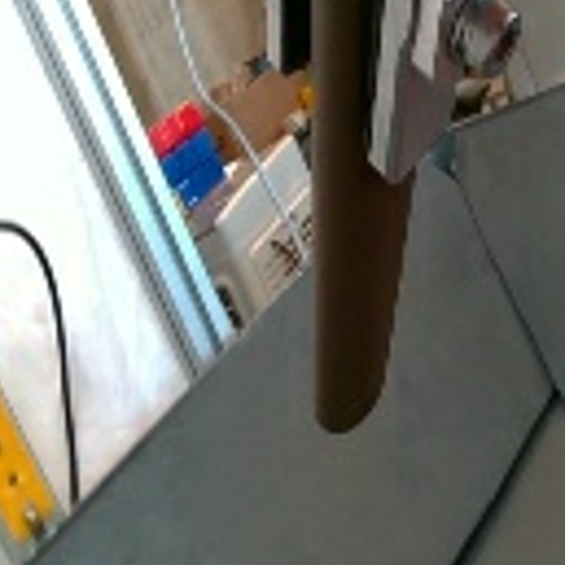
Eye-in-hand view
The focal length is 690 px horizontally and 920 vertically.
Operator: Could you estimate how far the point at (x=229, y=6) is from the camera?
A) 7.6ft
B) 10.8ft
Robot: B)
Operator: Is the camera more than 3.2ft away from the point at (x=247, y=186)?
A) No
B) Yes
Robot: B)
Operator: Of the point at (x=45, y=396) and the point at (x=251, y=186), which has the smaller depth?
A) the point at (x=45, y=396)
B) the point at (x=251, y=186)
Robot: A)
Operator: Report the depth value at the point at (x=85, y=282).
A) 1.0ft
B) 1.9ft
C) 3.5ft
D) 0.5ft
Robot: B)
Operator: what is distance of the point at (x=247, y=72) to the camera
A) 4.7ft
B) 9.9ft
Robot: B)
